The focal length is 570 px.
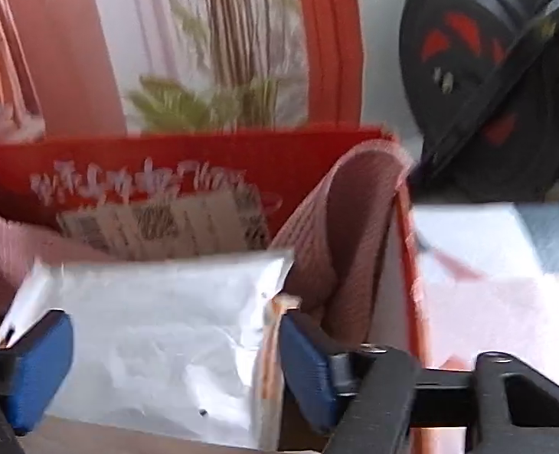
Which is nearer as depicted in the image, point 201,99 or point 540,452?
point 540,452

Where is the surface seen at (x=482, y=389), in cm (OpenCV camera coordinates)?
(3.3, 2.6, 8.5)

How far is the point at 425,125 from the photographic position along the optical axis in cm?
117.4

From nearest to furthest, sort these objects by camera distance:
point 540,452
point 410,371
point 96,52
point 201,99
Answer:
1. point 540,452
2. point 410,371
3. point 96,52
4. point 201,99

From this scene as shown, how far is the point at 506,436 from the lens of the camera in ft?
0.230

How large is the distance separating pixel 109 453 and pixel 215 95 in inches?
28.50

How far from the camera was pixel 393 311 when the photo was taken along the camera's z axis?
213 mm

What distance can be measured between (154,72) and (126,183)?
479 millimetres

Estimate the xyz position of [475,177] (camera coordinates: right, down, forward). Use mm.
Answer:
(394, -92, 1090)

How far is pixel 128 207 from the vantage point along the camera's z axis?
1.073ft

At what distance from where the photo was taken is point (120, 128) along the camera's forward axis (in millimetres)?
777

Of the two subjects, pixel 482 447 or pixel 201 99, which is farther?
pixel 201 99

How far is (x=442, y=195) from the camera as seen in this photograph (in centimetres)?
120.6

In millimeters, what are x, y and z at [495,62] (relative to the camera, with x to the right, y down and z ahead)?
(384, -274, 919)

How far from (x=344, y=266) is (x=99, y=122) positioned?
23.01 inches

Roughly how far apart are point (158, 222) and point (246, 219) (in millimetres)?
53

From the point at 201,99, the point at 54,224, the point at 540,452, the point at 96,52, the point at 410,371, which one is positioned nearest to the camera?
the point at 540,452

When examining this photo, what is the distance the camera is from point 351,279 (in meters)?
0.269

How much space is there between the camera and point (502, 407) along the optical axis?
0.078 metres

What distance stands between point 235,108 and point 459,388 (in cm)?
77.4

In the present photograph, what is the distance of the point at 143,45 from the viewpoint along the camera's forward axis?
2.372 ft

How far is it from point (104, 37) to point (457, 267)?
1.781 feet
